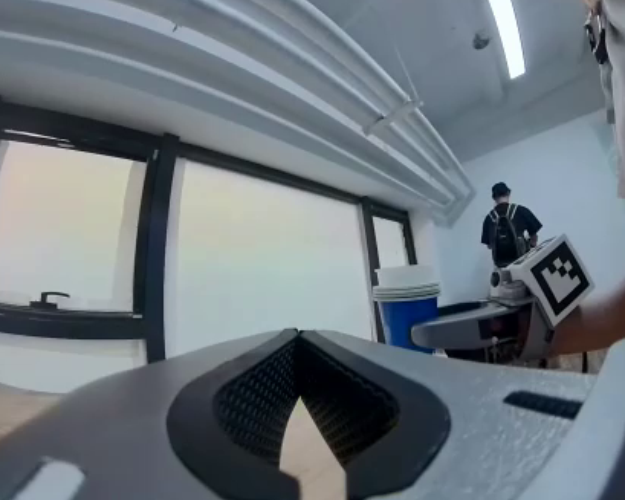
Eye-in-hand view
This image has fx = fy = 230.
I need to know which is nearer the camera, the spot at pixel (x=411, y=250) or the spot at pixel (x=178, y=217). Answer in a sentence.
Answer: In the depth comparison of the spot at pixel (x=411, y=250) and the spot at pixel (x=178, y=217), the closer one is the spot at pixel (x=178, y=217).
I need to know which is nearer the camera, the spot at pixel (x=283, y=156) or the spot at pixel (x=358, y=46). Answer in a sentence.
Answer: In the depth comparison of the spot at pixel (x=283, y=156) and the spot at pixel (x=358, y=46), the closer one is the spot at pixel (x=358, y=46).
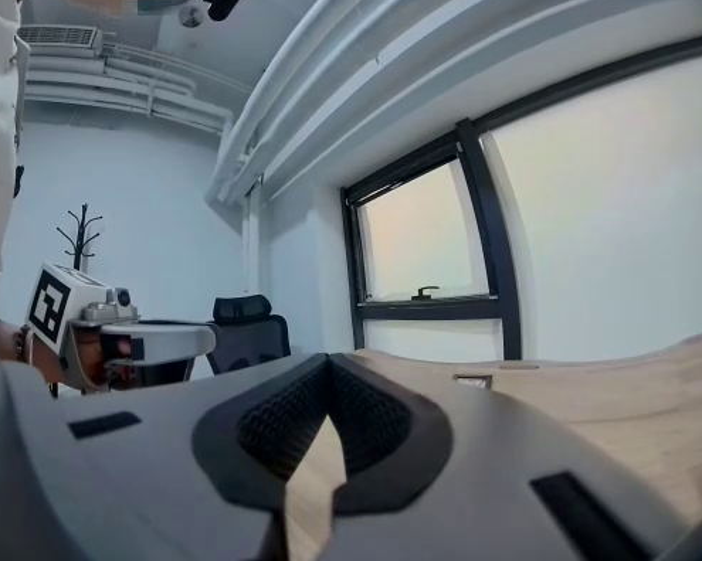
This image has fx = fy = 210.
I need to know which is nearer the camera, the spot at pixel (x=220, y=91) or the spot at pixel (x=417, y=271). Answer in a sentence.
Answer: In the depth comparison of the spot at pixel (x=220, y=91) and the spot at pixel (x=417, y=271), the closer one is the spot at pixel (x=417, y=271).
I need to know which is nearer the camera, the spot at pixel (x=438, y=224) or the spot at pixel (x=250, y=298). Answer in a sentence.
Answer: In the depth comparison of the spot at pixel (x=438, y=224) and the spot at pixel (x=250, y=298), the closer one is the spot at pixel (x=438, y=224).
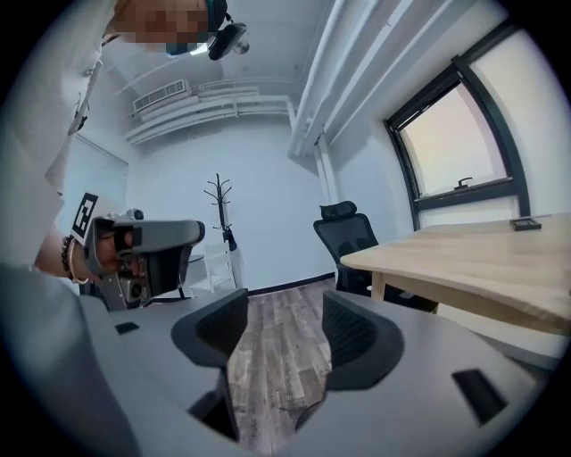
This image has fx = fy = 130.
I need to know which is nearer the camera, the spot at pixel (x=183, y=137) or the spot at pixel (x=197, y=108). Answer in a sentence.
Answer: In the depth comparison of the spot at pixel (x=183, y=137) and the spot at pixel (x=197, y=108), the closer one is the spot at pixel (x=197, y=108).
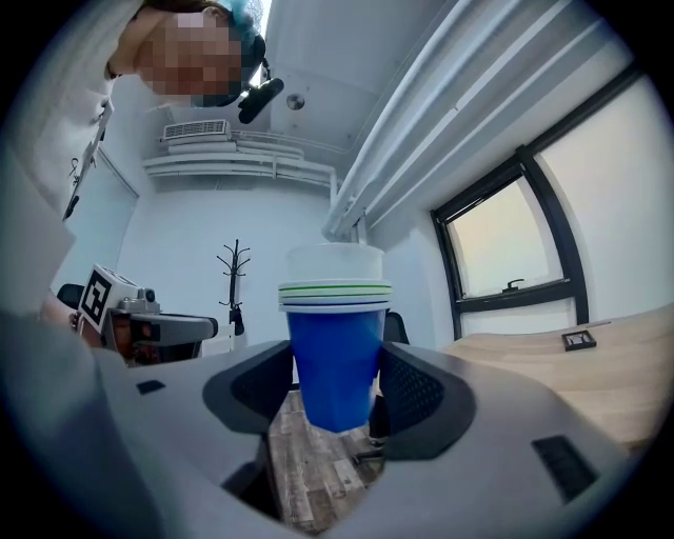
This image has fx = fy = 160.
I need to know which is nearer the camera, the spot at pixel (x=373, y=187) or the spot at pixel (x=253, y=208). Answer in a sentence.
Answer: In the depth comparison of the spot at pixel (x=373, y=187) and the spot at pixel (x=253, y=208), the closer one is the spot at pixel (x=373, y=187).
